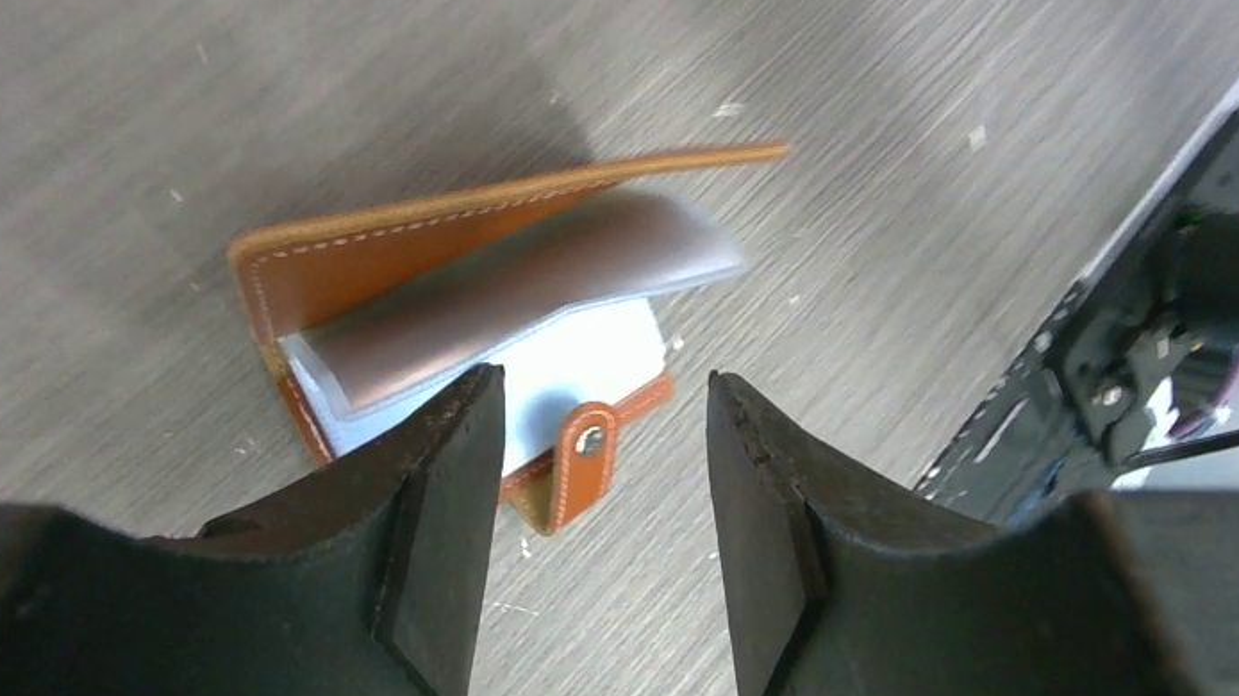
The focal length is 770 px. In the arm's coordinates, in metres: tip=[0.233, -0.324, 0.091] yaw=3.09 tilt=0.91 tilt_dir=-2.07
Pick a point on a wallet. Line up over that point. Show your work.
Wallet: pixel (507, 275)
Where the gripper would land: (473, 336)
Offset right in the image: about -0.008 m (as if seen from straight overhead; perspective puts the point's pixel right of the landing spot)
Offset up in the image: about 0.020 m
Image right, in the arm's axes = (cos(yaw), sin(yaw)) = (cos(3.09), sin(3.09)) = (-0.999, 0.052)
Image up, in the arm's axes = (-sin(yaw), cos(yaw)) = (-0.052, -0.999)
Move = offset right * image right + offset up * image up = -0.008 * (-0.999, 0.052) + 0.020 * (-0.052, -0.999) = (0.007, -0.020) m
New position = tip + move = (0.233, -0.324) + (0.007, -0.020) = (0.240, -0.344) m
Length of the move = sqrt(0.007^2 + (-0.020)^2) = 0.021 m
Already lined up (within 0.02 m)? 0.021 >= 0.02, so no
